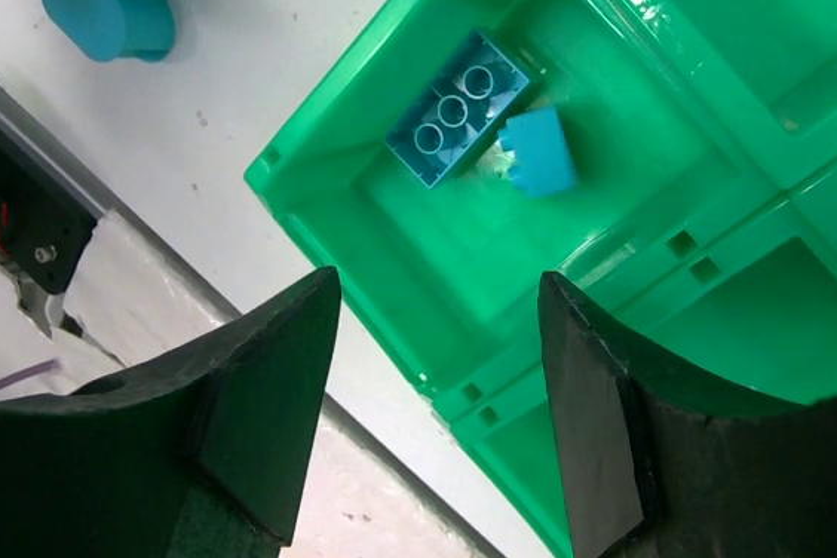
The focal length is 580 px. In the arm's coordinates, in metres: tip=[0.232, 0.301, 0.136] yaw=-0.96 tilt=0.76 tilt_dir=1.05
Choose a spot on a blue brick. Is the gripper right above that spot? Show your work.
Blue brick: at (459, 125)
Going straight down, the gripper lands at: (549, 203)
Offset right in the image ≈ -0.033 m
Offset up in the image ≈ 0.034 m
Image right, in the arm's axes = (cos(yaw), sin(yaw)) = (cos(-0.96), sin(-0.96)) = (0.574, -0.819)
Image up, in the arm's axes = (-sin(yaw), cos(yaw)) = (0.819, 0.574)
Move = offset right × image right + offset up × image up = -0.033 × (0.574, -0.819) + 0.034 × (0.819, 0.574) = (0.009, 0.047) m
Goal = tip + move = (0.232, 0.301) + (0.009, 0.047) = (0.241, 0.348) m
Distance to move = √(0.009² + 0.047²) = 0.048 m
Lined up (within 0.02 m)? 0.048 ≥ 0.02, so no
